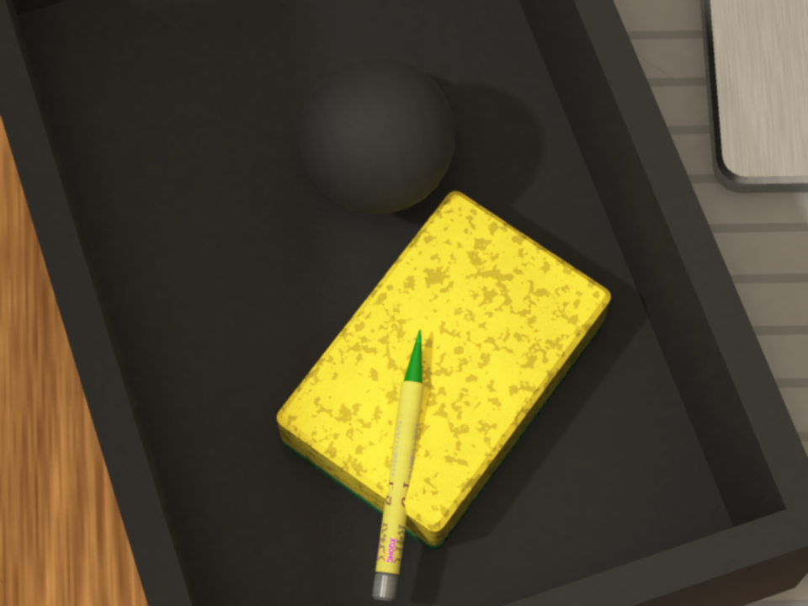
Question: I'd like to know the distance between the sponge at column 474, row 364 and the pen at column 400, row 477.
Answer: 4.6 cm

Question: Quick one: depth of the sponge at column 474, row 364?
Answer: 66.0 cm

Question: How far from the camera would you say point column 595, row 298 is?
Answer: 66.8 cm

Question: Tell me the distance from the viewpoint to point column 38, row 86.
Answer: 71.5 cm

Question: How much distance separates the camera from the pen at column 400, row 477?
Answer: 64.5 cm

Question: Estimate depth: point column 374, row 5.
Answer: 73.9 cm

Question: What's the depth to point column 297, row 12?
Answer: 73.8 cm

